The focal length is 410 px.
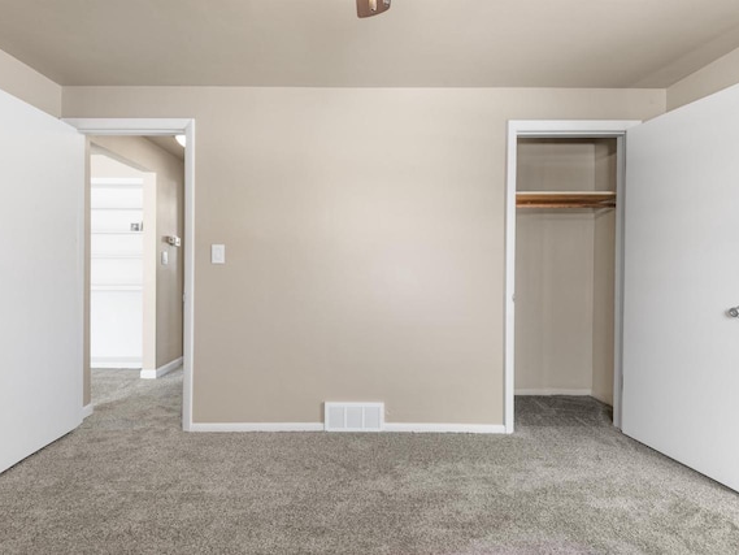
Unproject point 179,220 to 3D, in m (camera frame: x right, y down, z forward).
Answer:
(-2.26, -0.68, 4.83)

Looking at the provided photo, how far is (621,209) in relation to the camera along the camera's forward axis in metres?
2.95

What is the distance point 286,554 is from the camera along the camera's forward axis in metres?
1.58

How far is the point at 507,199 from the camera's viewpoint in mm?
2855

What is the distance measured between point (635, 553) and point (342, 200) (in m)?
2.35

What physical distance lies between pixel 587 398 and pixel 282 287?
282 centimetres

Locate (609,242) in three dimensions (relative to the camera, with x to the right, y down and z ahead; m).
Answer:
(2.03, -0.30, 3.55)

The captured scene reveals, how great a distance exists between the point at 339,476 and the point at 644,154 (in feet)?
8.85

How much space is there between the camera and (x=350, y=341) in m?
2.86

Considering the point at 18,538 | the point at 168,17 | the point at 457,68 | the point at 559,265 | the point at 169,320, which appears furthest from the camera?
the point at 169,320

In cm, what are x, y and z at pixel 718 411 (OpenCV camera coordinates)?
(180, 69, 218)

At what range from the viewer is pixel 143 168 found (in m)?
4.03

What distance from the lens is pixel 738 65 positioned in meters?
2.35

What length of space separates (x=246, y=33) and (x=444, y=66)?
1.17 m

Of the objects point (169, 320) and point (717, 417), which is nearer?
point (717, 417)

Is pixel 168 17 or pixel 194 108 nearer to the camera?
pixel 168 17

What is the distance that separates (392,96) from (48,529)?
298cm

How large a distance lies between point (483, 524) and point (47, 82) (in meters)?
3.64

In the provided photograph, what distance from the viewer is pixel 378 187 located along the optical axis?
2.84 m

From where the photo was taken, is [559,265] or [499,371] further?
[559,265]

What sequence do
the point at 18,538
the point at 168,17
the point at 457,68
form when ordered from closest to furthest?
the point at 18,538
the point at 168,17
the point at 457,68

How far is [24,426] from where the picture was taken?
2.27 meters

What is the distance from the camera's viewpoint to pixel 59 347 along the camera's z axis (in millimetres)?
2588
